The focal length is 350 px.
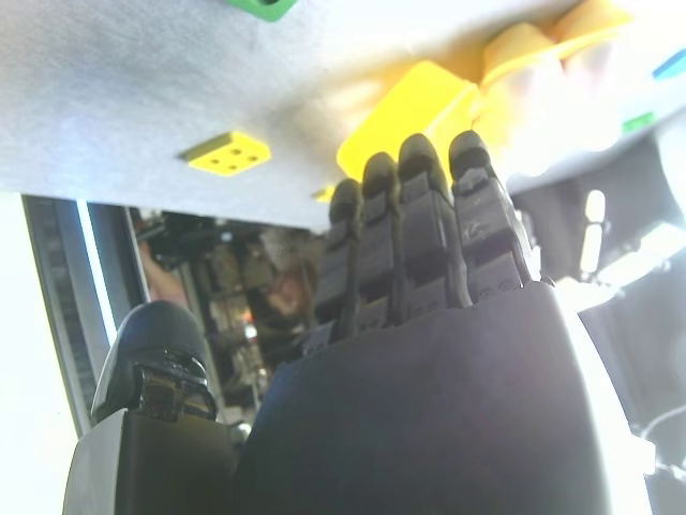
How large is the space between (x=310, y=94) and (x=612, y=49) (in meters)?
0.17

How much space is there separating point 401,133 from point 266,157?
12.0 cm

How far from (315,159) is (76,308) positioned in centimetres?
34.2

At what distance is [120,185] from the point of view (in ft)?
0.87

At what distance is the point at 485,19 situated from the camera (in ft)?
0.62

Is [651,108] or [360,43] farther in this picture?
[651,108]

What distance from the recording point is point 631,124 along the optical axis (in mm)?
479

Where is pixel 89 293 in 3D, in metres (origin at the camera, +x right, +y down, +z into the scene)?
(-0.341, 0.024, 0.430)

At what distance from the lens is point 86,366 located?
0.41 meters

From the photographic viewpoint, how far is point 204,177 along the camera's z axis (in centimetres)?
29.3

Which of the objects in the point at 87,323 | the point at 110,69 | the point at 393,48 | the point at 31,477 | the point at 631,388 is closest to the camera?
the point at 110,69

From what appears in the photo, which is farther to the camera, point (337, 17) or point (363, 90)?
point (363, 90)

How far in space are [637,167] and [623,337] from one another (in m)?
0.38

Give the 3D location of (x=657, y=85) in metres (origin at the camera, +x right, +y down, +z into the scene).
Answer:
(0.305, -0.198, 0.362)

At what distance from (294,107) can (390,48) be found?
0.07 meters

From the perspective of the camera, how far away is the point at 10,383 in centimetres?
33.4

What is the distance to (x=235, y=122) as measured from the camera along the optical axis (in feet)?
0.74

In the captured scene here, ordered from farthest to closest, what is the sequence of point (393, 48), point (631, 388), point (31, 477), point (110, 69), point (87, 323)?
point (631, 388) → point (87, 323) → point (31, 477) → point (393, 48) → point (110, 69)

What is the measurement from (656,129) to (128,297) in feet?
2.79

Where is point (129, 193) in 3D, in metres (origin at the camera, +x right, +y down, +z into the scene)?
(-0.191, -0.065, 0.283)

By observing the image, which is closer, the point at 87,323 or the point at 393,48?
the point at 393,48

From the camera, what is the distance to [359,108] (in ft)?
0.81

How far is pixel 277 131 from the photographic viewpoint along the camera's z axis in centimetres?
25.0
